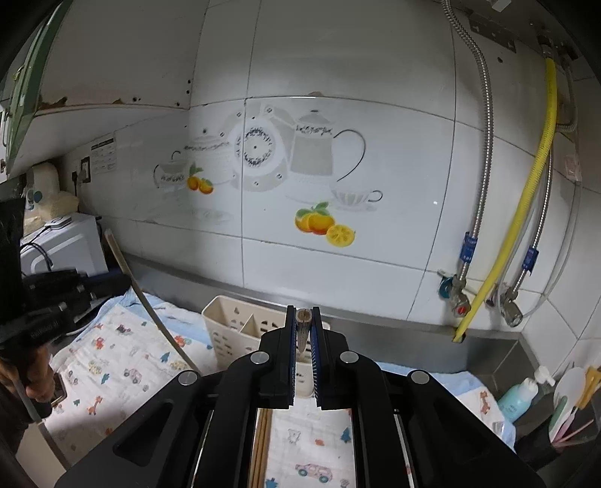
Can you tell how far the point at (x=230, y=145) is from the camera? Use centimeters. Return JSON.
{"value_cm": 35.1}
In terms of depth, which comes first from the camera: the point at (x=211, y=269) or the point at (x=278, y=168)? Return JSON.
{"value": "point at (x=278, y=168)"}
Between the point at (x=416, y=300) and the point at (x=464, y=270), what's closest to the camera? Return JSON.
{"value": "point at (x=464, y=270)"}
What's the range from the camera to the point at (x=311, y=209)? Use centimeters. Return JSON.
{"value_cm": 36.3}
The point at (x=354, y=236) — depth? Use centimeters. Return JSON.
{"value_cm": 36.3}
